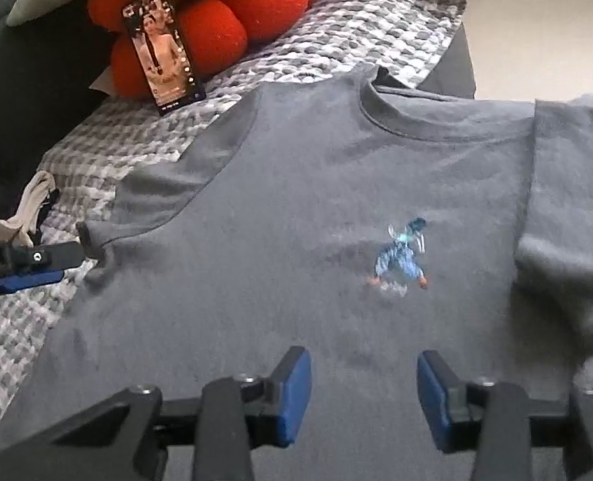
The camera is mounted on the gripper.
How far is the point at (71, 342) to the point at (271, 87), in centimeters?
28 centimeters
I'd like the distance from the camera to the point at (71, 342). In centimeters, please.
32 centimeters
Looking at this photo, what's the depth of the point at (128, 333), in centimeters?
30 centimeters
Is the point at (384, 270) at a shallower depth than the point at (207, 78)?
Yes
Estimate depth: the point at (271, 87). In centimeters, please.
42 centimeters
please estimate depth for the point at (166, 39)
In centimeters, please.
56 centimeters
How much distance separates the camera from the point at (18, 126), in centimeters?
73 centimeters
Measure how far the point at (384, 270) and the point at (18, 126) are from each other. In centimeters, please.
76 centimeters
